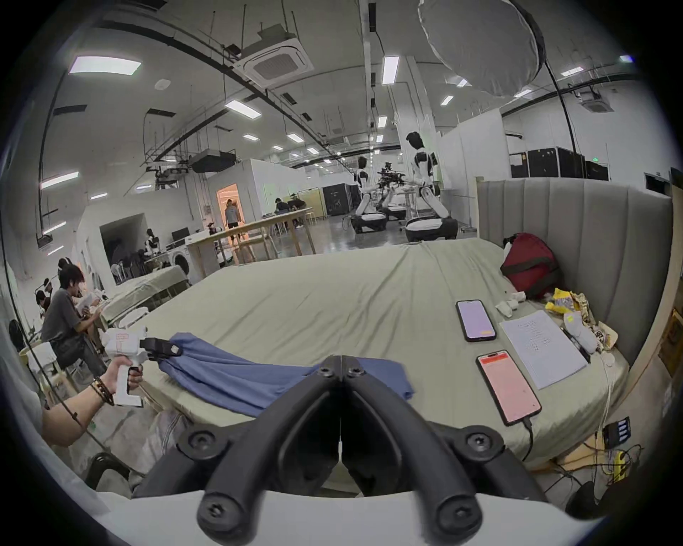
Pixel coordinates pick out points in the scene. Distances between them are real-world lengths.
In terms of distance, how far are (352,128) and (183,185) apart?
295.79 inches

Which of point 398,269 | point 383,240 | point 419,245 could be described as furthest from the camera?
point 383,240

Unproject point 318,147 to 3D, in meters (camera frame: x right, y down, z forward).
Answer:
(-0.967, -5.329, 7.469)

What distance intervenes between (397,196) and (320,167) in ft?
14.428

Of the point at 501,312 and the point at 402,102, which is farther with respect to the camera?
the point at 402,102

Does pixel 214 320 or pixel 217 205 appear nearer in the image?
pixel 214 320

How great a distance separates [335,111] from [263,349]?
966.0 centimetres

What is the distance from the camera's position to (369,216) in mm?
3886

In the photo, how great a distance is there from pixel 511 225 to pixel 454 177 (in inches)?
120.55

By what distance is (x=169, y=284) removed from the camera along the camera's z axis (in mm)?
1679

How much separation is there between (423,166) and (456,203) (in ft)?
5.056

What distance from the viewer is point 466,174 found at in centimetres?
260.9

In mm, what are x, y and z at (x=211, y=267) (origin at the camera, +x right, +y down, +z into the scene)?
(-2062, -92, 2763)

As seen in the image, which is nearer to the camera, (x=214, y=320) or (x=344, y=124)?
(x=214, y=320)

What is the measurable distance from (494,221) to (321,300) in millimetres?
936

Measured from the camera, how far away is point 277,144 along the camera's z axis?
24.045 ft

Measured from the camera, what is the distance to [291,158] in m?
7.640

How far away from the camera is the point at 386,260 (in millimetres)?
986

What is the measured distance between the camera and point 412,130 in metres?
4.684

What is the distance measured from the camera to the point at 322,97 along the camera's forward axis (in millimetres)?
5781

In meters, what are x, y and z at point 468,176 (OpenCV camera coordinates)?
(2.019, -1.547, 2.560)

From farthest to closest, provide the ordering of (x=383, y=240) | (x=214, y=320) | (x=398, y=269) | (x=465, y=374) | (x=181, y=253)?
(x=383, y=240) > (x=181, y=253) > (x=398, y=269) > (x=214, y=320) > (x=465, y=374)

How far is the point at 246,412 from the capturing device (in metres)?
0.301
